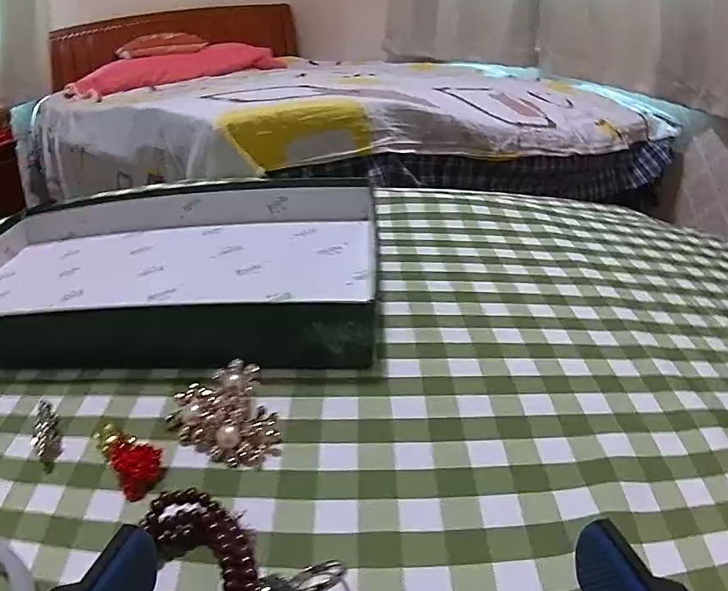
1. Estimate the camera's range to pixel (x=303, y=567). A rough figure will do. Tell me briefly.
It's roughly 14 centimeters from the lens.
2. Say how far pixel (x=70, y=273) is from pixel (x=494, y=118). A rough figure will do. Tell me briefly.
It comes to 80 centimeters.
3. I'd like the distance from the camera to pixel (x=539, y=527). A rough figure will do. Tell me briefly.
15 centimeters from the camera.
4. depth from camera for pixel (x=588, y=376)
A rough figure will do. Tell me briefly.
Around 23 centimeters.
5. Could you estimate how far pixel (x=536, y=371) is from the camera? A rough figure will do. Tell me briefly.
23 centimeters or so.
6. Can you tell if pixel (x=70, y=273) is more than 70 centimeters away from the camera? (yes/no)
no
